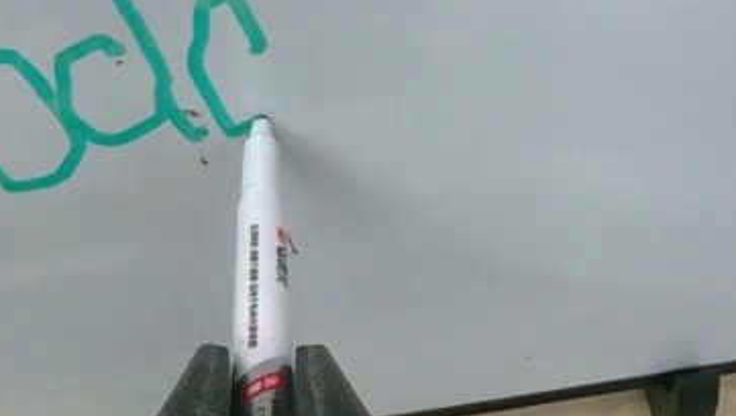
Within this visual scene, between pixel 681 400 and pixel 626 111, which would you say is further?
pixel 681 400

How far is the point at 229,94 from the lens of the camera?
197mm

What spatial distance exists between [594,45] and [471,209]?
0.162ft

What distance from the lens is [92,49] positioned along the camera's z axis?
7.27 inches

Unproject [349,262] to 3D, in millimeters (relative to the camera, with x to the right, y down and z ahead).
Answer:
(-5, 14, 234)

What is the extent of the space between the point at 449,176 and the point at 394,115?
2.4 cm

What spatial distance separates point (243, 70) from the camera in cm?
19.3

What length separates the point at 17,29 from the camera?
0.586 feet

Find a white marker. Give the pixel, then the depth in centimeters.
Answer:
[255,260], 15.9 centimeters

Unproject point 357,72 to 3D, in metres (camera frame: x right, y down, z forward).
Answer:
(-0.003, -0.029, 0.199)

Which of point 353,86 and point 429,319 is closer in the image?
point 353,86

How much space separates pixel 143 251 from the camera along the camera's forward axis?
0.724ft

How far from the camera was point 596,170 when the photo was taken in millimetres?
227

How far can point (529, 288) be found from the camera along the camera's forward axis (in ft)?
0.822

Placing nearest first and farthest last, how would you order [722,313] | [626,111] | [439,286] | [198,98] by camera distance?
[198,98]
[626,111]
[439,286]
[722,313]

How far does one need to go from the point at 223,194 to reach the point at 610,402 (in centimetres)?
16.9

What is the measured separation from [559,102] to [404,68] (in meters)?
0.039

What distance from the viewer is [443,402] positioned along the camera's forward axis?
0.277 m
